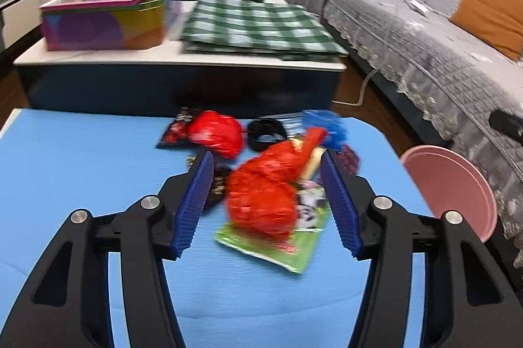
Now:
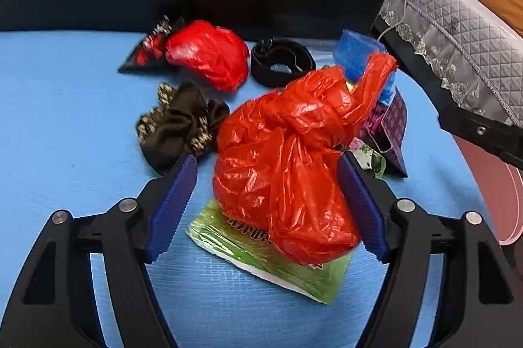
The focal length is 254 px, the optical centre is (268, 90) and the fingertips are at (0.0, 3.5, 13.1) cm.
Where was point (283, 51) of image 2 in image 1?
[266, 126]
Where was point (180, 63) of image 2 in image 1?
[199, 143]
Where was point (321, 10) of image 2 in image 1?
[292, 90]
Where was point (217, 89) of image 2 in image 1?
[224, 158]
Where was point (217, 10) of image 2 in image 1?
[217, 94]
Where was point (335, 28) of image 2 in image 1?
[304, 99]
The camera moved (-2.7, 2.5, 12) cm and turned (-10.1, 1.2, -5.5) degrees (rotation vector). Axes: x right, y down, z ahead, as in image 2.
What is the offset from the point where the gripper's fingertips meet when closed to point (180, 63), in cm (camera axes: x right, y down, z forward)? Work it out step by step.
Same point in image 1: (199, 143)
Lens distortion: too large to triangulate
Depth by eye ~ 19.5 cm
Right of the camera ~ -7.1 cm
Down from the camera ~ -2.2 cm
Offset = (right, down, depth) - fingertips = (-7.1, -2.2, 19.5) - (0.0, 3.5, 13.1) = (-7.1, -5.7, 6.4) cm
Between the fingers? no
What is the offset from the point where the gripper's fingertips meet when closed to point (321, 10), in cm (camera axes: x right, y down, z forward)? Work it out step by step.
Same point in image 1: (292, 90)
Lens distortion: too large to triangulate
Depth by eye ~ 27.0 cm
Right of the camera ~ 5.9 cm
Down from the camera ~ -9.0 cm
Offset = (right, down, depth) - fingertips = (5.9, -9.0, 27.0) - (0.0, 3.5, 13.1) = (5.9, -12.5, 13.9) cm
Between the fingers? no
